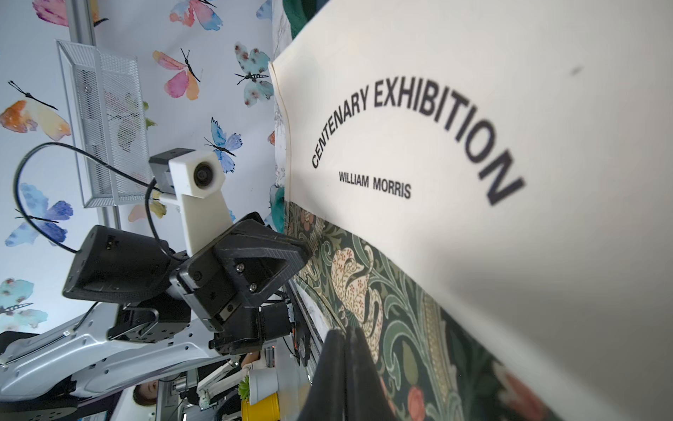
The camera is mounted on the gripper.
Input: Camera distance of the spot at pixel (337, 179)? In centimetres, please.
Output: I'd say 17.8 cm.
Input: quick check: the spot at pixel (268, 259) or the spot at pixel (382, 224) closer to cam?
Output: The spot at pixel (382, 224) is closer.
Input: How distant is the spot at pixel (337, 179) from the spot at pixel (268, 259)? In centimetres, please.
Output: Somewhere around 8.7 cm.
